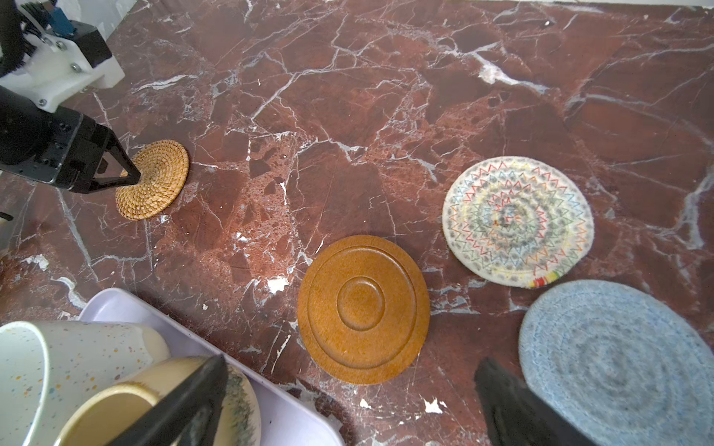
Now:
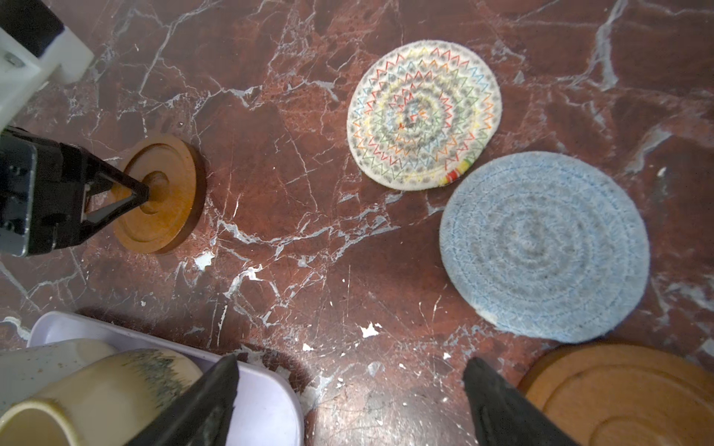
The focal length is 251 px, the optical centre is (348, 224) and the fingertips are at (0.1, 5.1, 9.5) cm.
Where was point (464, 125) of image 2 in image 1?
[556, 240]
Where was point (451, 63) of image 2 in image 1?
[550, 184]
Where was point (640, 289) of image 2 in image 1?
out of view
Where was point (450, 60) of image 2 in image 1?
[549, 181]
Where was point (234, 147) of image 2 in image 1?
[329, 191]
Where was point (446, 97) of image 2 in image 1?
[542, 211]
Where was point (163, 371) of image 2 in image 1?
[237, 389]
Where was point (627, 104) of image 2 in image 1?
[712, 268]
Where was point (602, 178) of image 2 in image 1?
[689, 330]
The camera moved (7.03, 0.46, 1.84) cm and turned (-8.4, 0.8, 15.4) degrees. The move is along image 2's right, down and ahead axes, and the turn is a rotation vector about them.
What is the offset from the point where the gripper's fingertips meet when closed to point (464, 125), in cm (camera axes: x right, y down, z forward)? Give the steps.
Same point in image 1: (556, 240)
Lens distortion: small
Without the rotation = (556, 240) rotated by (8.4, -0.8, -15.4) degrees = (546, 148)
Disparity in x = 546 − 464 = 82 px
Pixels from centre = 546 − 348 = 198 px
Depth = (focal length × move right − pixels from centre × move ahead) ÷ disparity = (251 × 7.03 − 198 × 1.84) ÷ 82 = (1764.53 − 364.32) ÷ 82 = 1400.21 ÷ 82 = 17.1 cm
Right of the camera ≈ 7.9 cm
Down from the camera ≈ -6.3 cm
Offset = (right, down, depth) − fingertips = (7.9, -6.3, 17.1) − (0.1, 5.1, 9.5) = (7.8, -11.4, 7.6) cm
Is that point where the fingertips would close? no
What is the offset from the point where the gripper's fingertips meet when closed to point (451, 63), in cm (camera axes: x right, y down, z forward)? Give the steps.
Same point in image 1: (550, 184)
Lens distortion: small
Without the rotation = (550, 184) rotated by (8.4, -0.8, -15.4) degrees = (531, 91)
Disparity in x = 531 − 451 = 80 px
Pixels from centre = 531 − 348 = 183 px
Depth = (focal length × move right − pixels from centre × move ahead) ÷ disparity = (251 × 7.03 − 183 × 1.84) ÷ 80 = (1764.53 − 336.72) ÷ 80 = 1427.81 ÷ 80 = 17.8 cm
Right of the camera ≈ 7.3 cm
Down from the camera ≈ -10.7 cm
Offset = (right, down, depth) − fingertips = (7.3, -10.7, 17.8) − (0.1, 5.1, 9.5) = (7.2, -15.8, 8.3) cm
Is that point where the fingertips would close? no
